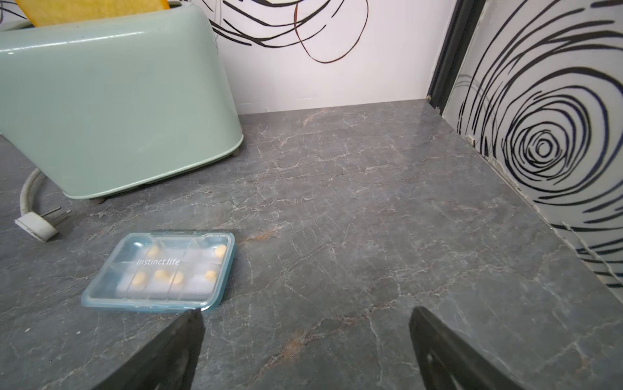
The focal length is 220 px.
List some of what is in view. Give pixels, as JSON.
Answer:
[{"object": "clear-blue box", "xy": [161, 273]}]

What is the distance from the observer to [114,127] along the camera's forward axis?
229mm

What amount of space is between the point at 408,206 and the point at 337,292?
125mm

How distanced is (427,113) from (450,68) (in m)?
0.10

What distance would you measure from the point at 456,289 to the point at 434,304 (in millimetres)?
25

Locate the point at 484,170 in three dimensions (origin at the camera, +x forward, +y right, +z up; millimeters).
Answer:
(278, 228, 28)

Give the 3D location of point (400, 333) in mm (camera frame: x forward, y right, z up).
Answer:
(163, 71, -98)

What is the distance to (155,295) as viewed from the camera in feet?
0.60

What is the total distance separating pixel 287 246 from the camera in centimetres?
22.0

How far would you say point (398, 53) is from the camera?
1.323ft

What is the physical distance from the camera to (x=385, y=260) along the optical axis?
204 mm

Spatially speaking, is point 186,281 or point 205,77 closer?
point 186,281

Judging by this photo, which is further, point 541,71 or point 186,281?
point 541,71

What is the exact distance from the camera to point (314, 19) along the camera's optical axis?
1.209 feet

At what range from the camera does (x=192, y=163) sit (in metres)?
0.29

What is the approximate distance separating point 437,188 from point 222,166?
287mm

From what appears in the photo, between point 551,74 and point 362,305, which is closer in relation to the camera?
point 362,305

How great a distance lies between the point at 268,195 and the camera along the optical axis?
27.0 cm
